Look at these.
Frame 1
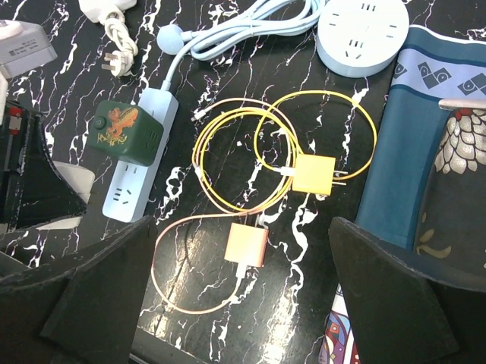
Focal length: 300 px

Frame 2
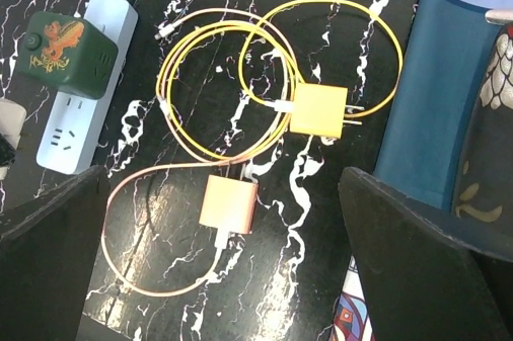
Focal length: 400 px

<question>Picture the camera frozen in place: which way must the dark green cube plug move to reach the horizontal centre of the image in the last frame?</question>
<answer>Right.</answer>
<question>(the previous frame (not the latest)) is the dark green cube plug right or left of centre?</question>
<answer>Left.</answer>
